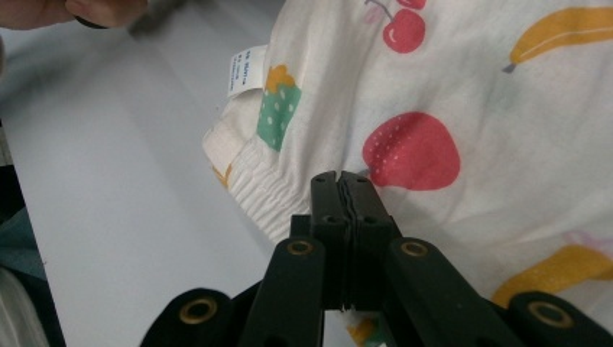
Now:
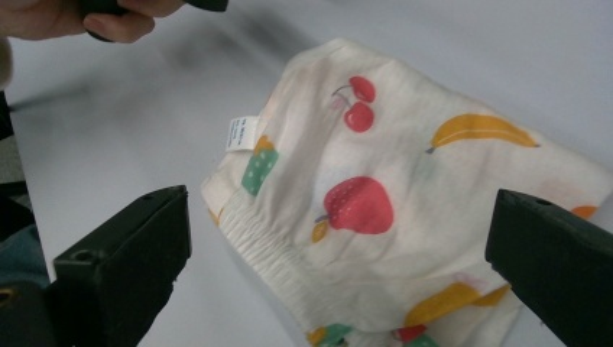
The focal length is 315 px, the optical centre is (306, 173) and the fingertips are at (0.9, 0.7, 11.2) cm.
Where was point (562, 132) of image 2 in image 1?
out of view
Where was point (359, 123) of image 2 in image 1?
[404, 40]
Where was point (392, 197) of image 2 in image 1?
[457, 137]
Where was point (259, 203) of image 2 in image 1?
[284, 160]
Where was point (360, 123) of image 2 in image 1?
[406, 40]
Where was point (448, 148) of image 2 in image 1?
[538, 62]
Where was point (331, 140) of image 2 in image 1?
[368, 68]
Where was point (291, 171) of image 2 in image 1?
[320, 113]
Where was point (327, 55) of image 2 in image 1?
out of view
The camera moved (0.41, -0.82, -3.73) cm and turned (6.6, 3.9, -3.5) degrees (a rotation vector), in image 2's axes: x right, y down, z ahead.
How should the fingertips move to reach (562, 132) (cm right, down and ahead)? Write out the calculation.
Same point in image 1: out of view, so can't triangulate
Estimated depth ≈ 15.2 cm
Right of the camera = (x − centre x) × depth / focal length = (562 − 306) × 15.2 / 315 = 12.4 cm
Down from the camera = (y − centre y) × depth / focal length = (132 − 173) × 15.2 / 315 = -2.0 cm
From the fingertips = (right, down, depth) − fingertips = (12.4, -2.0, 15.2) − (0.9, 0.7, 11.2) = (11.5, -2.7, 4.0) cm
Is that point where the fingertips would close? no
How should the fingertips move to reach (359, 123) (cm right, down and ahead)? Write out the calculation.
Same point in image 1: (404, 40)
Lens distortion: small
With the camera's turn undone = (404, 40) rotated by (-6.6, -3.9, 3.5) degrees = (384, 88)
Disparity in y = 88 − 123 = -35 px
Pixels from centre = 88 − 173 = -85 px
Depth = (focal length × move down − pixels from centre × move ahead) / disparity = (315 × (-0.82) − (-85) × (-3.73)) / (-35) = (-258.3 − 317.05) / (-35) = -575.35 / (-35) = 16.4 cm
Right of the camera = (x − centre x) × depth / focal length = (359 − 306) × 16.4 / 315 = 2.8 cm
Down from the camera = (y − centre y) × depth / focal length = (123 − 173) × 16.4 / 315 = -2.6 cm
From the fingertips = (right, down, depth) − fingertips = (2.8, -2.6, 16.4) − (0.9, 0.7, 11.2) = (1.9, -3.3, 5.2) cm
Is that point where the fingertips would close? no
